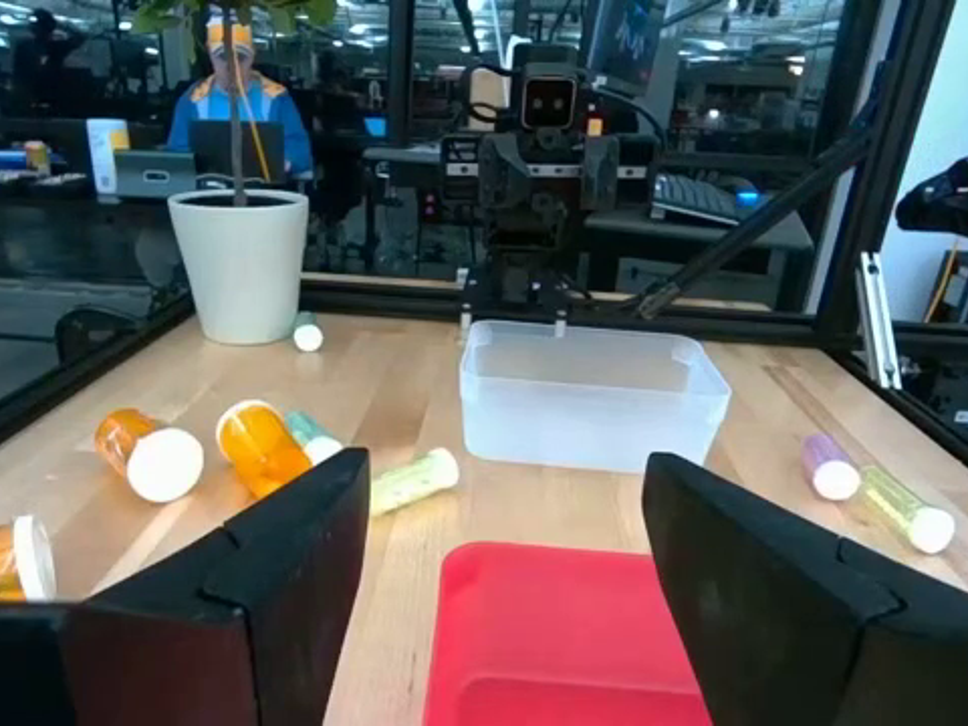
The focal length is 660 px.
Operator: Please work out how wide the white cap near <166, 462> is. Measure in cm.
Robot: 4.3 centimeters.
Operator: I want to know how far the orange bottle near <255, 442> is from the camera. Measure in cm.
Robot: 41.7 centimeters.
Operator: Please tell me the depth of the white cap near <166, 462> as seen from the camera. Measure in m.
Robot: 0.400 meters.
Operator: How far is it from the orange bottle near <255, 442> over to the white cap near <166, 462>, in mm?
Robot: 54 millimeters.
